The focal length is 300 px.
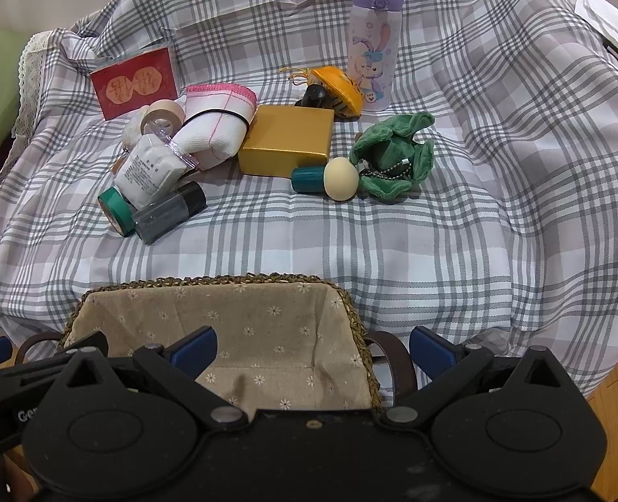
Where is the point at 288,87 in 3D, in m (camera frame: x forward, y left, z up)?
(0.406, 0.032, 0.248)

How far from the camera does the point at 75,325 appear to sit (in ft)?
0.630

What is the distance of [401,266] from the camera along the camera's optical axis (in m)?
0.231

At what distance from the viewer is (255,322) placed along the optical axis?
233 mm

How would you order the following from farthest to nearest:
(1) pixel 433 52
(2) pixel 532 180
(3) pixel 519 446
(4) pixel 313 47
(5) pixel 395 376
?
(4) pixel 313 47, (1) pixel 433 52, (2) pixel 532 180, (5) pixel 395 376, (3) pixel 519 446

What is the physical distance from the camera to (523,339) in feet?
0.760

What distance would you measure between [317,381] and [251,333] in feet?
0.231

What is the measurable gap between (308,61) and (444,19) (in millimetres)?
232

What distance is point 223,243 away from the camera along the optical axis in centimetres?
23.8

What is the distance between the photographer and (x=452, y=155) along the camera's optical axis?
291 millimetres

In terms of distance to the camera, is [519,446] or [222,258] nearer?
[519,446]

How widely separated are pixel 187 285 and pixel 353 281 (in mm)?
130

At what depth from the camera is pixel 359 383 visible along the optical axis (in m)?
0.171

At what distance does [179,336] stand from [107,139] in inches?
13.17

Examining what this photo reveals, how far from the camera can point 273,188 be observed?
0.282 m

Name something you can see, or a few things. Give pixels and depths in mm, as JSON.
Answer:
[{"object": "basket", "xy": [212, 312], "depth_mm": 229}, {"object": "gold box", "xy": [288, 140], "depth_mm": 272}, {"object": "rolled towel", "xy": [212, 130], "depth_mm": 239}, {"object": "green plush", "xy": [392, 152], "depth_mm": 238}, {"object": "mushroom puff", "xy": [340, 178], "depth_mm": 250}, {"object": "white pouch", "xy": [148, 172], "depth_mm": 234}]

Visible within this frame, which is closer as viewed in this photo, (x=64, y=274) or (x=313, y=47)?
(x=64, y=274)

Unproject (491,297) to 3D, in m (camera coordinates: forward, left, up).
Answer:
(0.211, -0.150, -0.038)
